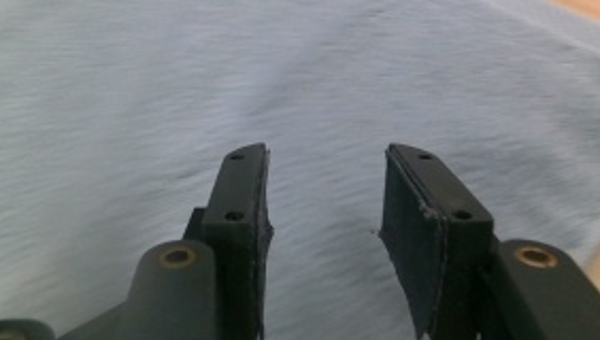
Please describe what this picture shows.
The picture shows the two dark jaws of an open gripper above a pale greyish-blue cloth, with small tan areas visible at the right edge.

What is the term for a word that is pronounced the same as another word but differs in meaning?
Such a word is called a homophone.

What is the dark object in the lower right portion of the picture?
A gripper jaw.

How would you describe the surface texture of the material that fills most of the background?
It appears soft and slightly blurred, with faint streaks and gentle creases.

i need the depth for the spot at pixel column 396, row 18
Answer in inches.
7.2 in.

